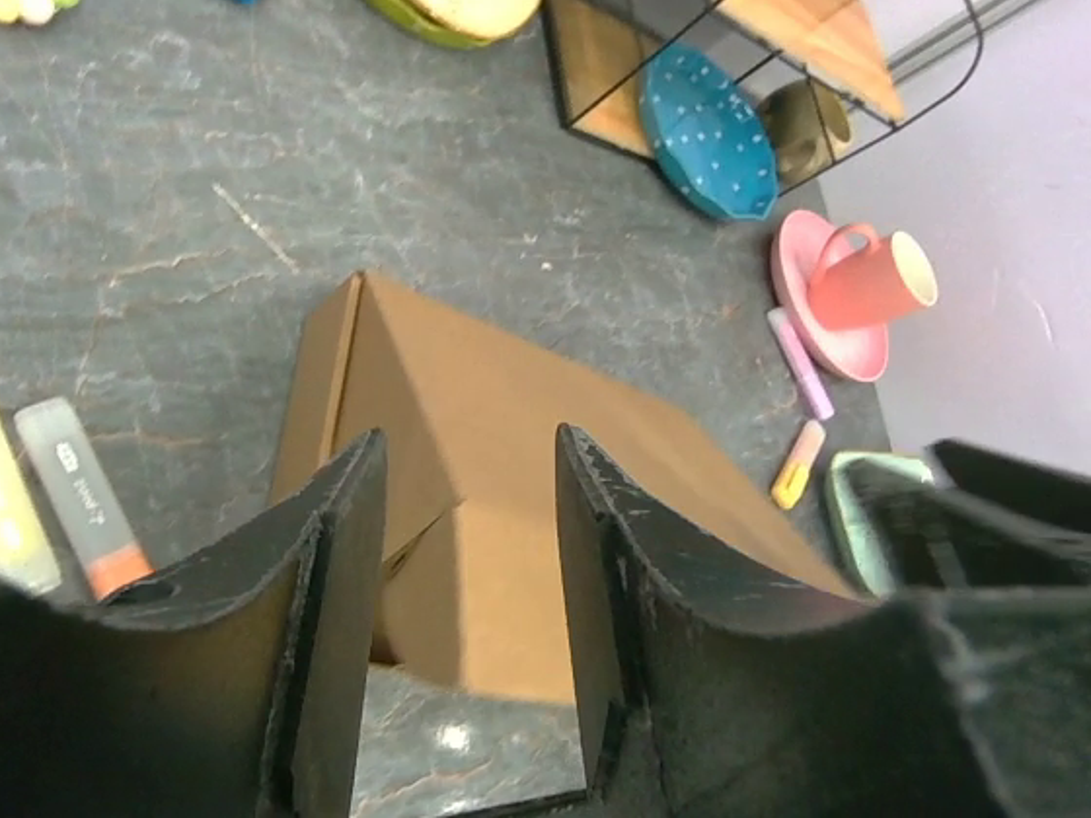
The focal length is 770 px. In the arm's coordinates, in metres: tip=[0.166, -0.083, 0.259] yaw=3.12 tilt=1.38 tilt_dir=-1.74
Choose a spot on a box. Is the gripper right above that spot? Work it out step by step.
Box: pixel (470, 400)
Spot straight below the gripper: (125, 600)
Gap right in the picture ≈ 0.107 m
Gap up in the picture ≈ 0.084 m
Picture right, in the arm's axes = (cos(yaw), sin(yaw)) = (cos(3.12), sin(3.12)) = (-1.000, 0.022)
Picture up, in the arm's axes = (-sin(yaw), cos(yaw)) = (-0.022, -1.000)
Move = gap right × picture right + gap up × picture up = 0.107 × (-1.000, 0.022) + 0.084 × (-0.022, -1.000) = (-0.109, -0.082) m
Goal = tip + move = (0.166, -0.083) + (-0.109, -0.082) = (0.057, -0.165) m
Distance to move = √((-0.109)² + (-0.082)²) = 0.136 m
Lined up (within 0.02 m)? 0.136 ≥ 0.02, so no
